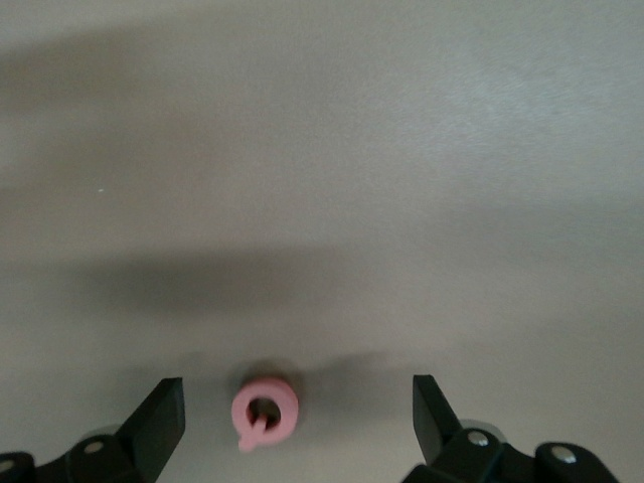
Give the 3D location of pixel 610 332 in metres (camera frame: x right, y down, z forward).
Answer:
(0.139, 0.043, 0.187)

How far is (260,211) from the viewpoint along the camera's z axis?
18.7 cm

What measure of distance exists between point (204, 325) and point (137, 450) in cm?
8.5

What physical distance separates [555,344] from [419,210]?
0.09 m

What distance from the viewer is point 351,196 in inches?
7.26

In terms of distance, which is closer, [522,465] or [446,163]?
[522,465]

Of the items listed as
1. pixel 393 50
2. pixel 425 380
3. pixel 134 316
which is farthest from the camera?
pixel 134 316

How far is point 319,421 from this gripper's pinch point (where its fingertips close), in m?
0.05

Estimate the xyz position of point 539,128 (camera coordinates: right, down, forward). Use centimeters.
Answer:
(9.9, -5.3, 17.7)

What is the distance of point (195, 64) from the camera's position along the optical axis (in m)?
0.18

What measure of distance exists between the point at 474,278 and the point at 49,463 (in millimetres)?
173

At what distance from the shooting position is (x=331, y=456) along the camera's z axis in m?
0.20

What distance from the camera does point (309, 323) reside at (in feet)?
0.63

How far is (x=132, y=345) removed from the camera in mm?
198

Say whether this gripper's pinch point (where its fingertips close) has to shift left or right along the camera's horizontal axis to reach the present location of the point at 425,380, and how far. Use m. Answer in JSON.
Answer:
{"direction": "right", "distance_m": 0.047}

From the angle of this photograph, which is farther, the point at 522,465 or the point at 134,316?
the point at 134,316

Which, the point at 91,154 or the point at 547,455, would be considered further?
the point at 91,154

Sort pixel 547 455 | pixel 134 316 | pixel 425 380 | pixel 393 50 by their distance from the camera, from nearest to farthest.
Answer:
1. pixel 547 455
2. pixel 425 380
3. pixel 393 50
4. pixel 134 316

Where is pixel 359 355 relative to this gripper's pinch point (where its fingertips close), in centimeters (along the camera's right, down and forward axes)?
(2.8, -0.4, 3.0)

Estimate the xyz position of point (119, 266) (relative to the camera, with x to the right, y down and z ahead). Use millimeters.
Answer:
(-102, 11, 193)

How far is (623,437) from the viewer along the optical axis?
19.3cm

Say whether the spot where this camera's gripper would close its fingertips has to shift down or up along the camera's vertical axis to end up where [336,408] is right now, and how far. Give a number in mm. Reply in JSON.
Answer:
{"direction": "down", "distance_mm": 24}

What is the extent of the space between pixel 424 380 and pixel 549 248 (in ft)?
0.32

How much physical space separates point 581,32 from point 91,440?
9.45 inches

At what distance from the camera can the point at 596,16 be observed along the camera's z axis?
6.72 inches

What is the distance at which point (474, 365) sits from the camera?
192 millimetres
